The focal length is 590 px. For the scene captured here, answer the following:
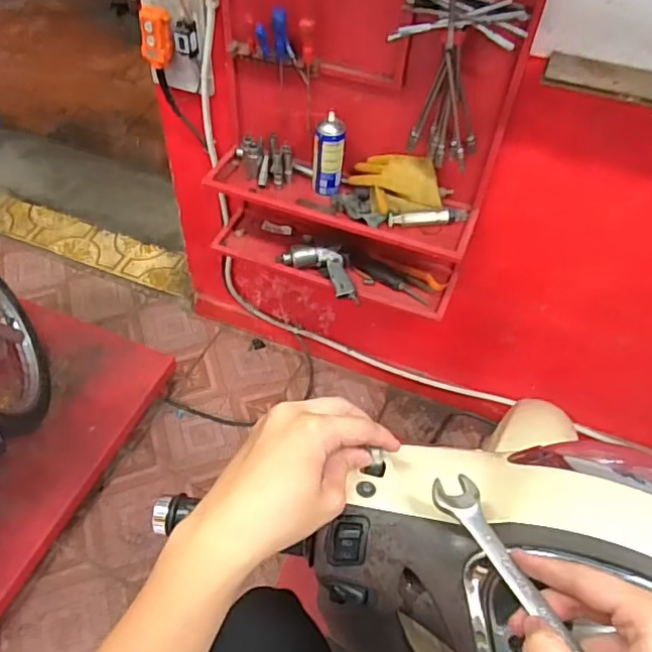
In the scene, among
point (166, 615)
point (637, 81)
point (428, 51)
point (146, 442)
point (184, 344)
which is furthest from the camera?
point (184, 344)

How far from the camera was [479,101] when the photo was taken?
1.130 m

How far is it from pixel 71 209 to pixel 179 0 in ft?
4.097

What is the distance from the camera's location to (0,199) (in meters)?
2.197

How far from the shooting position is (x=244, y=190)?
1.304m

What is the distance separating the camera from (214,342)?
1.876 m

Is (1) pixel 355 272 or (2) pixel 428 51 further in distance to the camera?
(1) pixel 355 272

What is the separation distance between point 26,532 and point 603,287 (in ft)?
4.829

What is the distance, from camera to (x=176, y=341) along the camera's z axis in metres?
1.845

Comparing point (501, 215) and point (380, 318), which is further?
point (380, 318)

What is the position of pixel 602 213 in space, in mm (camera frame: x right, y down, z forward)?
(572, -234, 1237)

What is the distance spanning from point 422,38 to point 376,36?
0.274 ft

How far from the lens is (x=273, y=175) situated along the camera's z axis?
1.294 meters

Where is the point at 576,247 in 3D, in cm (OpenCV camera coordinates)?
(55.2, -17.3, 131.4)

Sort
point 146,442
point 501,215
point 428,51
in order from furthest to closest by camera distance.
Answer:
point 146,442 > point 501,215 > point 428,51

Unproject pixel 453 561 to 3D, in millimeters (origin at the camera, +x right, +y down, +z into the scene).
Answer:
(84, 155, 389)

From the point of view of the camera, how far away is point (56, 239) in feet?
6.897

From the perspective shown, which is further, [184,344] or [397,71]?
[184,344]

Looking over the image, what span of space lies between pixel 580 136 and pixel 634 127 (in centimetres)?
9.6

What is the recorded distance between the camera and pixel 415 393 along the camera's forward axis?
70.83 inches

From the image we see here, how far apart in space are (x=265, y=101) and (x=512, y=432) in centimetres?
84.7

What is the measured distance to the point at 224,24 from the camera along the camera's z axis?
116.5 centimetres

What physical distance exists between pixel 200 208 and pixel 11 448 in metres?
0.808
